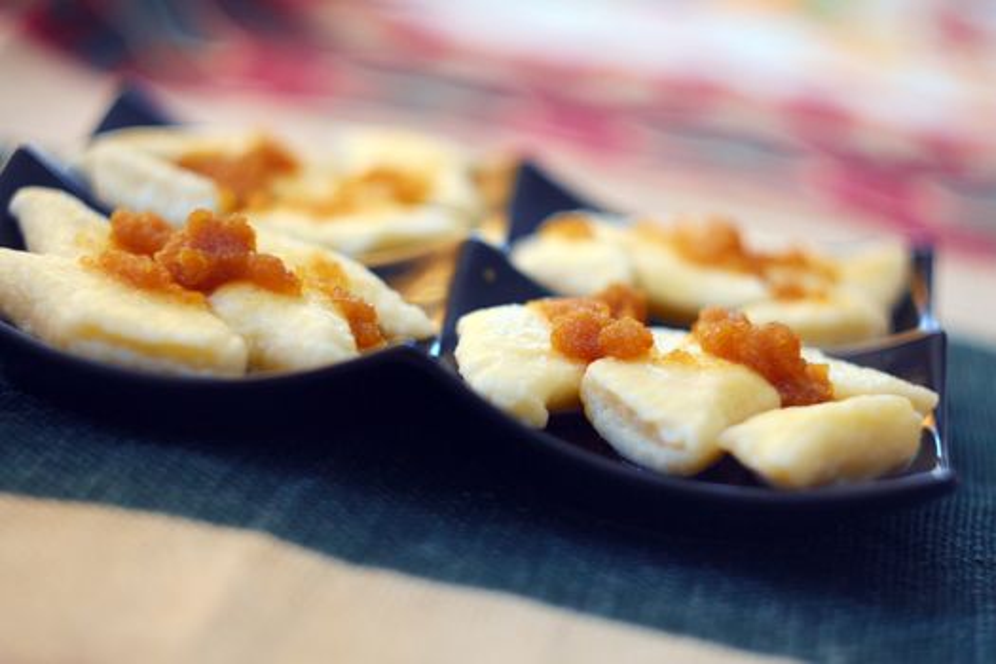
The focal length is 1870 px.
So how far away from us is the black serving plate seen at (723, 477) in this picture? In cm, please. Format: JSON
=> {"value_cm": 40.1}
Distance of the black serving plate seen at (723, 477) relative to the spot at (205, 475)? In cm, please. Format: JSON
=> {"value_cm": 11.0}
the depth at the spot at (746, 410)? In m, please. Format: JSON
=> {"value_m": 0.402}
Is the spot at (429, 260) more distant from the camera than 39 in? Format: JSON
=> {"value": false}
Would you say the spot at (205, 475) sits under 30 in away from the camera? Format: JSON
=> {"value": true}
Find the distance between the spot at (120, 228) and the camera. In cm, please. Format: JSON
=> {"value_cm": 43.1}
